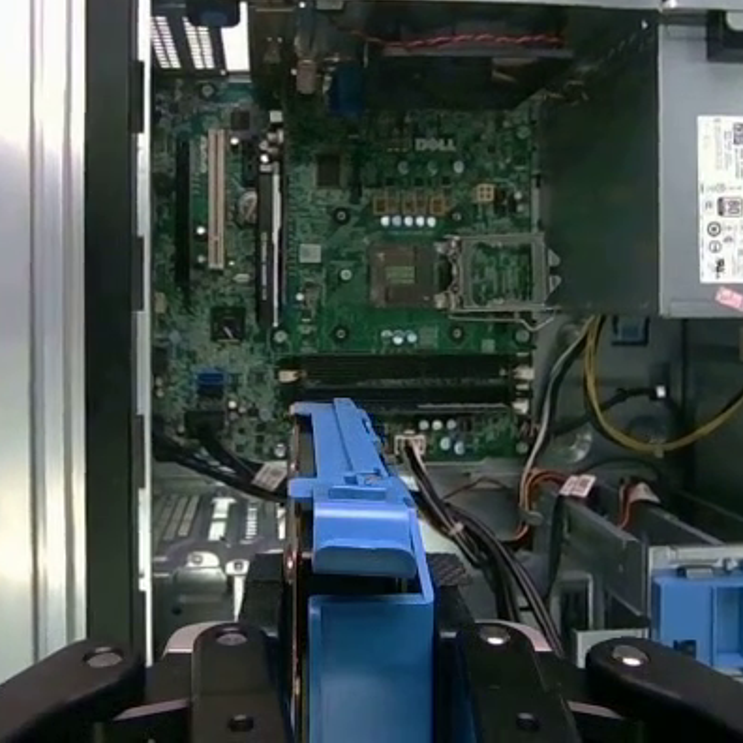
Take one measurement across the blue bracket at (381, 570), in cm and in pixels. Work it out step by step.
True size ≈ 2.0 cm
Opposite edges: (316, 576), (427, 567)
Size in pixels = √((427 - 316)² + (576 - 567)²) = 111 px
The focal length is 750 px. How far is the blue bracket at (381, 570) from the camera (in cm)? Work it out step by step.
Distance from the camera = focal length × true size / size in pixels = 750 × 2.0 / 111 = 13.5 cm
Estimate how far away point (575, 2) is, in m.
0.326
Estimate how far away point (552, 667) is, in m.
0.114
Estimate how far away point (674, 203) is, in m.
0.344
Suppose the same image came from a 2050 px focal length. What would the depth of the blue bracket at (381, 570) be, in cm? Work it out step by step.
Distance from the camera = focal length × true size / size in pixels = 2050 × 2.0 / 111 = 36.9 cm
